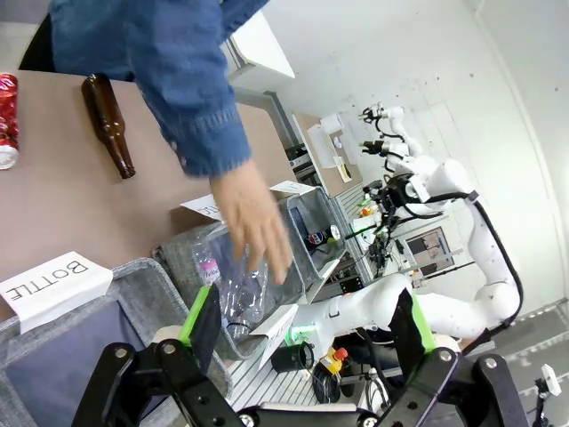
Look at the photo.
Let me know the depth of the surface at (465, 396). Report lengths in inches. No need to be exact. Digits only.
3
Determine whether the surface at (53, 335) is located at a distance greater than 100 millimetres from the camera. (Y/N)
Y
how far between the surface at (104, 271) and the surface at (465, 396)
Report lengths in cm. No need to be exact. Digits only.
34
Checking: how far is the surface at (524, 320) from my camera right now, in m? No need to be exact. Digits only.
3.25
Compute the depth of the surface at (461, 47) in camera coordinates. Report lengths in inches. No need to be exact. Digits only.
118
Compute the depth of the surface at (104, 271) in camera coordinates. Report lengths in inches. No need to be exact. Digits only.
12
